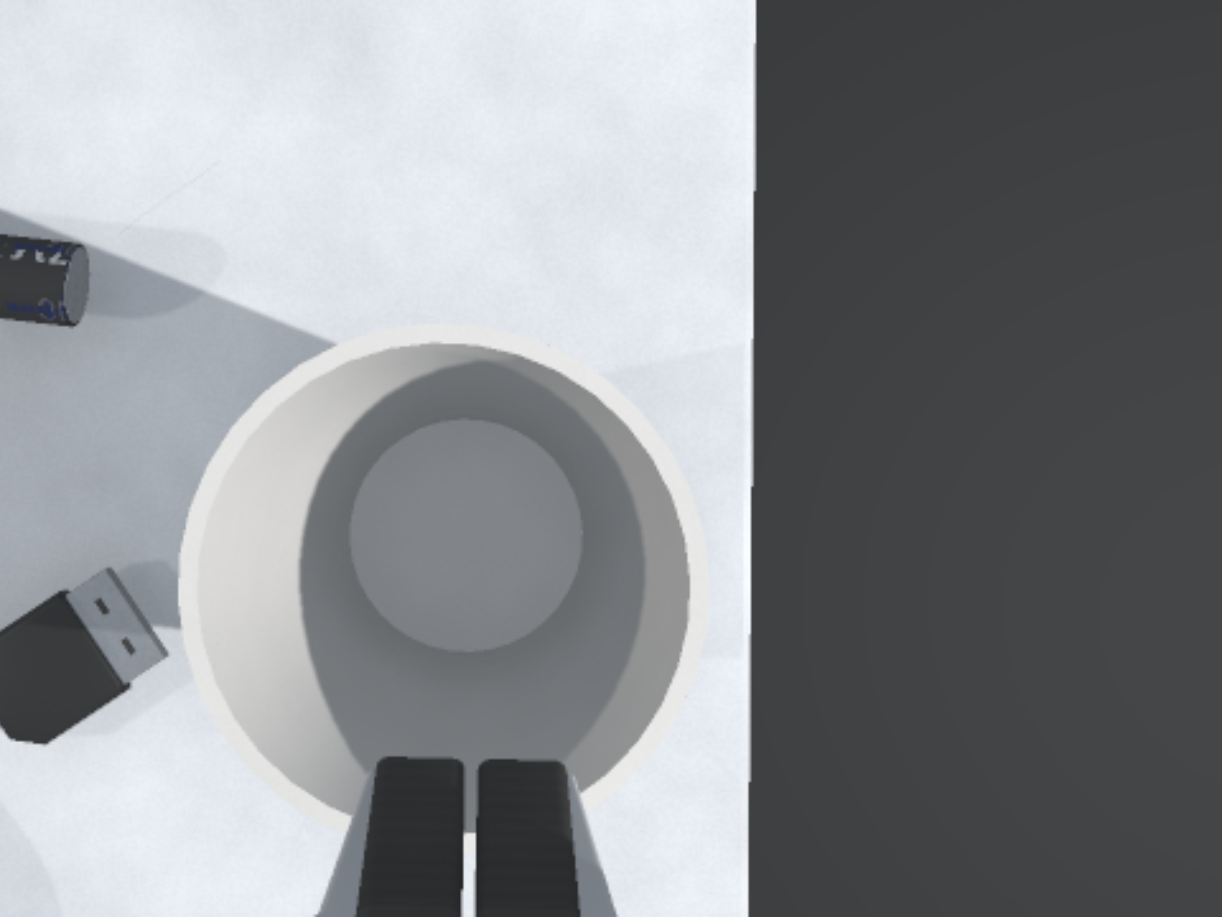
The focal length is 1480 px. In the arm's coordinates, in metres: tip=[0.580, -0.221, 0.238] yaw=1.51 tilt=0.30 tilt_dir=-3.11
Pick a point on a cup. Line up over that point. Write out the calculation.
Cup: at (441, 569)
Spot straight below the gripper: (501, 561)
Error right in the image ≈ -0.013 m
Error up in the image ≈ -0.002 m
Image right, in the arm's axes = (cos(yaw), sin(yaw)) = (cos(1.51), sin(1.51)) = (0.061, 0.998)
Image up, in the arm's axes = (-sin(yaw), cos(yaw)) = (-0.998, 0.061)
Move = error right * image right + error up * image up = -0.013 * (0.061, 0.998) + (-0.002) * (-0.998, 0.061) = (0.001, -0.013) m
New position = tip + move = (0.580, -0.221) + (0.001, -0.013) = (0.581, -0.234) m
Length of the move = sqrt(0.001^2 + (-0.013)^2) = 0.013 m
Lined up before moving (within 0.02 m)? 0.013 < 0.02, so yes
